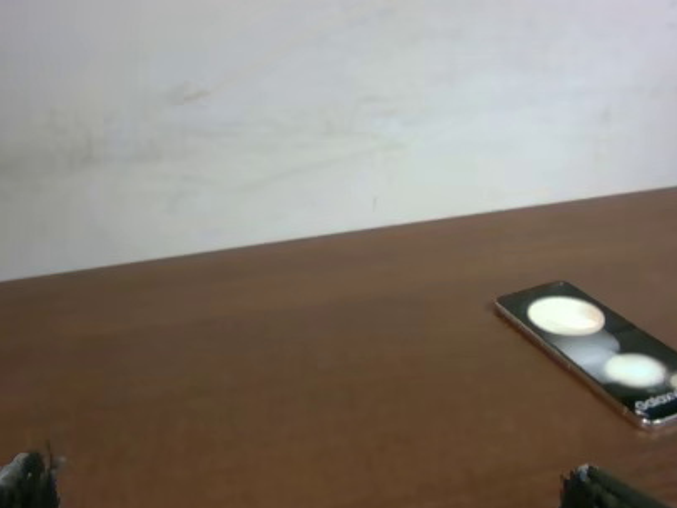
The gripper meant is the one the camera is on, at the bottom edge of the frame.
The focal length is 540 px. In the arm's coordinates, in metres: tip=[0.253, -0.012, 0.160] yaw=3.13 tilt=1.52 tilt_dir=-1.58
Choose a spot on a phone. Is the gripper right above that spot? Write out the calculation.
Phone: at (636, 371)
Where the gripper would land: below the image
Gap right in the image ~ 0.196 m
Gap up in the image ~ 0.228 m
Image right, in the arm's axes = (cos(yaw), sin(yaw)) = (cos(3.13), sin(3.13)) = (-1.000, 0.012)
Image up, in the arm's axes = (-sin(yaw), cos(yaw)) = (-0.012, -1.000)
Move = gap right * image right + gap up * image up = 0.196 * (-1.000, 0.012) + 0.228 * (-0.012, -1.000) = (-0.199, -0.226) m
Target = tip + move = (0.253, -0.012) + (-0.199, -0.226) = (0.054, -0.238) m
Distance to move = sqrt((-0.199)**2 + (-0.226)**2) = 0.301 m
Lined up (within 0.02 m)? 0.301 >= 0.02, so no
